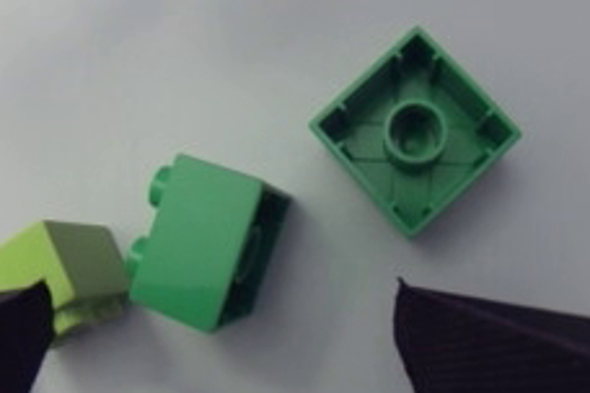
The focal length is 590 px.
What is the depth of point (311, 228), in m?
0.138
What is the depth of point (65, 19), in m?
0.168
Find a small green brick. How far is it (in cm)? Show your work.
Position in the image: (197, 265)
Edge pixels: (177, 319), (229, 170)
Size in pixels = √((229 - 177)² + (319 - 170)²) = 158 px
True size ≈ 3.1 cm
Depth = focal length · true size / size in pixels = 590 · 3.1 / 158 = 11.6 cm
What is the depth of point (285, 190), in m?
0.142
